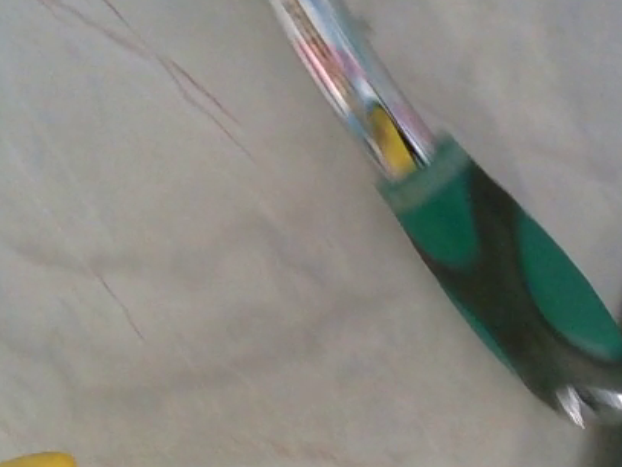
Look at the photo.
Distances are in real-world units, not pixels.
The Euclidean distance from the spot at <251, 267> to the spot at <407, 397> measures forty-one millimetres.
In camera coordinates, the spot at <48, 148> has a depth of one hundred fifteen millimetres.
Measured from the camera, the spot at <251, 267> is one hundred seventeen millimetres away.
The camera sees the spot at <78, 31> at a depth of one hundred thirteen millimetres.
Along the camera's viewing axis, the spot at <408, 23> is one hundred fourteen millimetres out.
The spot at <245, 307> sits one hundred eighteen millimetres from the camera.
